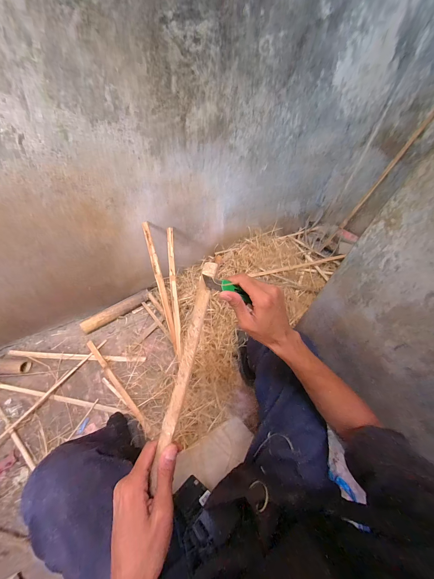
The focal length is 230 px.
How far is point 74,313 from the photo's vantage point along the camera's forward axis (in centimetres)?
108.4

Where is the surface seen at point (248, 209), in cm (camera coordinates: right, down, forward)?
(15.4, -39.0, 110.5)

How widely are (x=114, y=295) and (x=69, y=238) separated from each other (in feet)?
1.295

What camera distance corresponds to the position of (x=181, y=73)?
0.604 metres

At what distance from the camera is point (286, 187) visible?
1133mm

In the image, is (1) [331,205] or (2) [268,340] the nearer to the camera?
(2) [268,340]

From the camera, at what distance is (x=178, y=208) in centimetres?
91.5

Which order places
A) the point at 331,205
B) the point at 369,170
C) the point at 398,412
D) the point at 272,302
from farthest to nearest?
the point at 331,205 → the point at 369,170 → the point at 398,412 → the point at 272,302

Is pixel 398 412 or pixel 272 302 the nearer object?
pixel 272 302

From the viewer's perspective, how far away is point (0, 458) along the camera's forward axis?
79.8 cm

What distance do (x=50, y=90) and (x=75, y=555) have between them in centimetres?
89.7

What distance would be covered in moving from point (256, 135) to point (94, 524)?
1.122m

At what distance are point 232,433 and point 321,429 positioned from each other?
1.141 ft

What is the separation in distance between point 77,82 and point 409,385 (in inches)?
41.12

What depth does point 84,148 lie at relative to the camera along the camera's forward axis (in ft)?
2.051

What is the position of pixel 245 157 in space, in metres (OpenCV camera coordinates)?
(0.111, -0.518, 0.888)

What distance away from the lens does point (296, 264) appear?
1.236 meters

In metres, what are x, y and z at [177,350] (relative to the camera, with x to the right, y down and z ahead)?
(-0.158, 0.244, 0.899)

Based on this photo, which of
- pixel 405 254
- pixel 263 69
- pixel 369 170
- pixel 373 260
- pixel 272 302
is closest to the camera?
pixel 272 302

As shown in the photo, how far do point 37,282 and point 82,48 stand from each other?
0.729 m

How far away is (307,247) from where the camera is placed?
4.373ft

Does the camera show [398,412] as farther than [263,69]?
No

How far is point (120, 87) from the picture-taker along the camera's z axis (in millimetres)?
568
